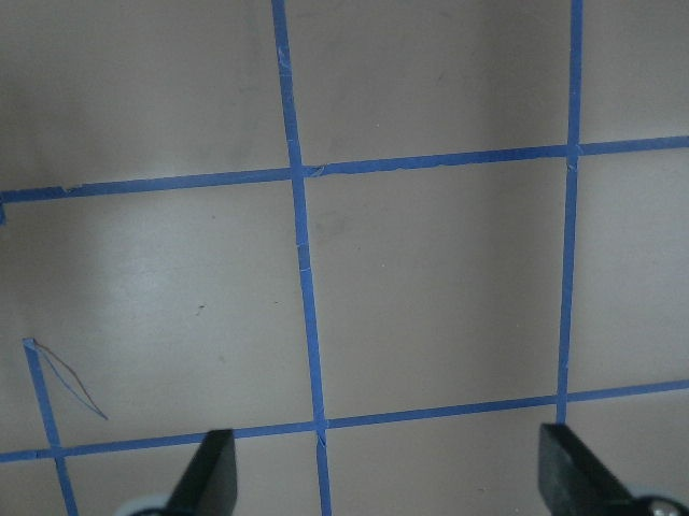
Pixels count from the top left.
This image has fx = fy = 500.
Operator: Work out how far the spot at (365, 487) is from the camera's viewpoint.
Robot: Roughly 501mm.
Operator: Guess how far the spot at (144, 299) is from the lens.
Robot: Roughly 435mm.
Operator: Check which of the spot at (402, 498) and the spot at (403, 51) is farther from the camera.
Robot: My answer is the spot at (402, 498).
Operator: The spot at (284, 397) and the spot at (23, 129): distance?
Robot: Straight line: 314mm.
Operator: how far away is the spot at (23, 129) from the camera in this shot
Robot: Around 393mm.
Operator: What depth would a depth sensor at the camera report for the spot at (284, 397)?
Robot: 469mm, roughly.
